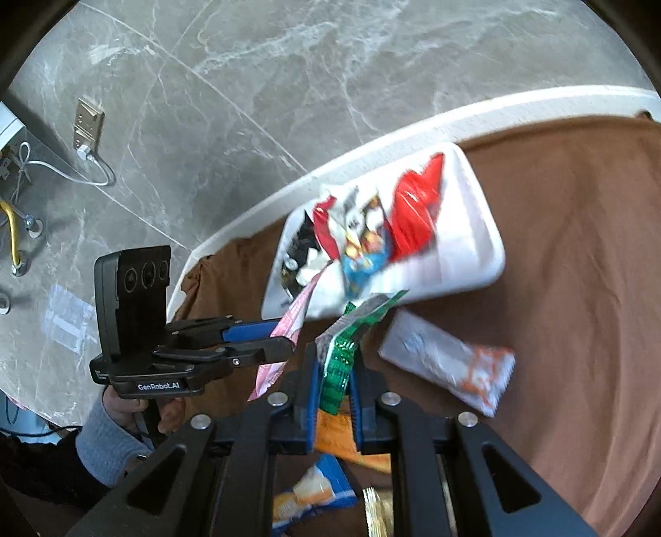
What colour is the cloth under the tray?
The cloth is brown.
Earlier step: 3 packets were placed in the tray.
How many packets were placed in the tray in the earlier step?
3 packets were placed in the tray.
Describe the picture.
A black gripper holds a green packet over a brown cloth, with a white tray of snack packets and more packets lying around, while a second gripper is held by a hand on the left.
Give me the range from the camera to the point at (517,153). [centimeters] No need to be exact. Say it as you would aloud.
twenty centimetres
